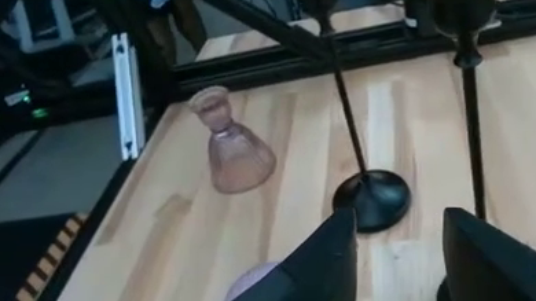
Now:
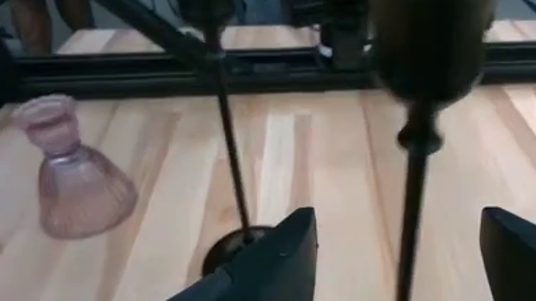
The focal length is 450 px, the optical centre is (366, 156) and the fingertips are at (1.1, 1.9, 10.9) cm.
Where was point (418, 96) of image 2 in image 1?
[460, 31]
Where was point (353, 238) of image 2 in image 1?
[449, 174]
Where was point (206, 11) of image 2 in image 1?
[318, 5]
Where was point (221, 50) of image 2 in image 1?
[333, 33]
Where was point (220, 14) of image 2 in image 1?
[327, 5]
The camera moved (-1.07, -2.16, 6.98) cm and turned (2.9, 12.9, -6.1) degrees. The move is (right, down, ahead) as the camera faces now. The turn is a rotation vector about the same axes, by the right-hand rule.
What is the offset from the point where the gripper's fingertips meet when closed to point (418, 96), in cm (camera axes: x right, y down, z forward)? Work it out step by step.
Match in image 1: (460, 31)
Lens distortion: small
With the camera's turn undone = (460, 31) rotated by (-2.9, -12.9, 6.1) degrees = (368, 63)
Parallax in x = 368 − 418 = -50 px
Pixels from centre = 368 − 366 = 2 px
Depth = (focal length × move right − pixels from centre × move ahead) ÷ parallax = (450 × (-1.07) − 2 × 6.98) ÷ (-50) = (-481.5 − 13.96) ÷ (-50) = -495.46 ÷ (-50) = 9.9 cm
Right of the camera = (x − centre x) × depth ÷ focal length = (418 − 366) × 9.9 ÷ 450 = 1.1 cm
Down from the camera = (y − centre y) × depth ÷ focal length = (96 − 156) × 9.9 ÷ 450 = -1.3 cm
Offset = (right, down, depth) − fingertips = (1.1, -1.3, 9.9) − (1.1, 1.9, 10.9) = (0.0, -3.2, -1.0) cm
Between the fingers? no
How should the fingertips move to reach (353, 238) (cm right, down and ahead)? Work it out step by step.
Match in image 1: (449, 174)
Lens distortion: small
With the camera's turn undone = (449, 174) rotated by (-2.9, -12.9, 6.1) degrees = (343, 200)
Parallax in y = 200 − 238 = -38 px
Pixels from centre = 200 − 156 = 44 px
Depth = (focal length × move down − pixels from centre × move ahead) ÷ parallax = (450 × (-2.16) − 44 × 6.98) ÷ (-38) = (-972 − 307.12) ÷ (-38) = -1279.12 ÷ (-38) = 33.7 cm
Right of the camera = (x − centre x) × depth ÷ focal length = (353 − 366) × 33.7 ÷ 450 = -1.0 cm
Down from the camera = (y − centre y) × depth ÷ focal length = (238 − 156) × 33.7 ÷ 450 = 6.1 cm
Offset = (right, down, depth) − fingertips = (-1.0, 6.1, 33.7) − (1.1, 1.9, 10.9) = (-2.1, 4.2, 22.8) cm
Between the fingers? no
